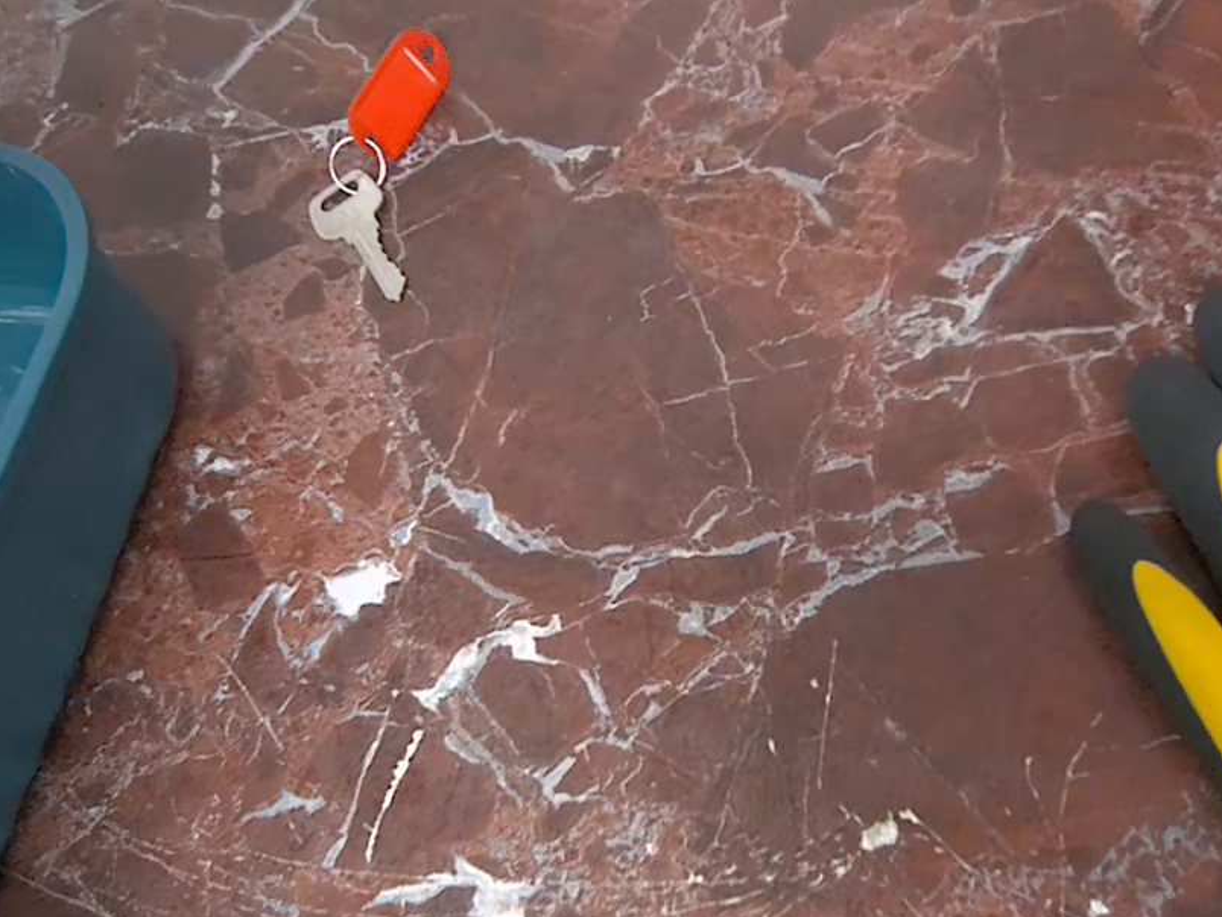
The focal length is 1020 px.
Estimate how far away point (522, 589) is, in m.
0.288
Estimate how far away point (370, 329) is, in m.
0.331
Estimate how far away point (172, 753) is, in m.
0.280
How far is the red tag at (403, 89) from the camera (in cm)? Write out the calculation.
Real size ≈ 4.4 cm
Endpoints: (369, 143), (437, 38)
Apparent size = √((437 − 369)² + (143 − 38)²) = 125 px
Depth = focal length × real size ÷ apparent size = 1020 × 4.4 ÷ 125 = 35.9 cm
